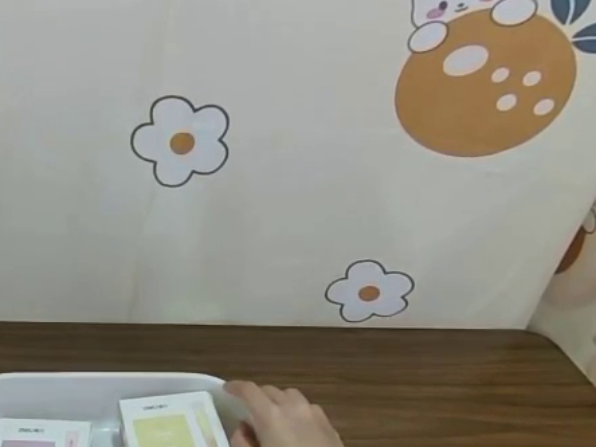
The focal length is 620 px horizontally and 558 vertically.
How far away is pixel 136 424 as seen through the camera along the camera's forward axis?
46.1 cm

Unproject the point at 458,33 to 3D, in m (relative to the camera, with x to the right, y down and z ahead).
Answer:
(0.121, -0.165, 0.566)

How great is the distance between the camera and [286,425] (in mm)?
427

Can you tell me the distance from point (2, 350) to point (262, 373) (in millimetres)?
265

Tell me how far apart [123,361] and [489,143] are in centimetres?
39.6

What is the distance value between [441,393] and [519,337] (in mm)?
172

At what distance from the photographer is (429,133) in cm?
60.5

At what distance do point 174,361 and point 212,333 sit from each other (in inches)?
3.09

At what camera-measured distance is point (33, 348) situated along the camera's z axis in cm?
58.0

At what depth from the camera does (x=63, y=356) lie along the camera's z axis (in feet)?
1.896

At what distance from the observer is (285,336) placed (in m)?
0.702

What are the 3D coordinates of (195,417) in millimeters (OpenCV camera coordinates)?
(-78, 171, 478)

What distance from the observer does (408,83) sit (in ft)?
1.916

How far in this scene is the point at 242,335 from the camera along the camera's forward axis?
69.0 cm

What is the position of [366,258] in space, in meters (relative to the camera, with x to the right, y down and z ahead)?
(0.069, 0.041, 0.678)

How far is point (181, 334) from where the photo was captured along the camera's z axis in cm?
67.1
